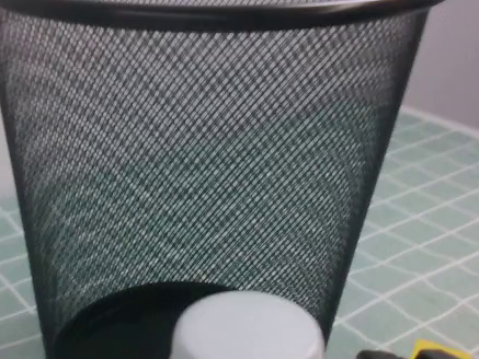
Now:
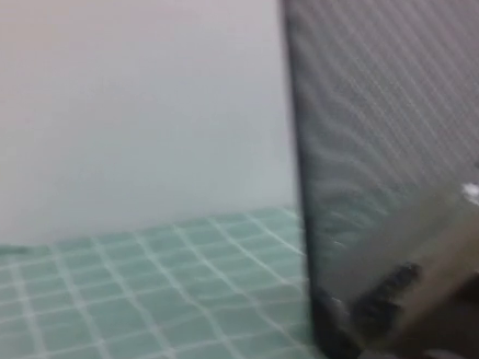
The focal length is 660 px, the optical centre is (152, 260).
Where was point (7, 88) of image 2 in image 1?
out of view
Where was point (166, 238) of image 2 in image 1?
out of view
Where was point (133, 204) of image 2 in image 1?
out of view
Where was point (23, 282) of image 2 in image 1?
out of view
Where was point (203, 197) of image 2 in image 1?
out of view
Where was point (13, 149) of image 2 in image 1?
out of view
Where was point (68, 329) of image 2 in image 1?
out of view
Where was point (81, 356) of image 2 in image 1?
out of view
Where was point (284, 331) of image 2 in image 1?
out of view
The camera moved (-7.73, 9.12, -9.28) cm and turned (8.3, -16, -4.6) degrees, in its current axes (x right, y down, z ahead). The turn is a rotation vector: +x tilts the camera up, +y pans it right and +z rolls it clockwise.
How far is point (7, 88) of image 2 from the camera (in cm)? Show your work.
Same point in image 1: out of view, so can't triangulate
Depth by eye ~ 64.9 cm
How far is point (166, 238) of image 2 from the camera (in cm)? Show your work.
Same point in image 1: out of view, so can't triangulate
Depth by eye ~ 72.2 cm
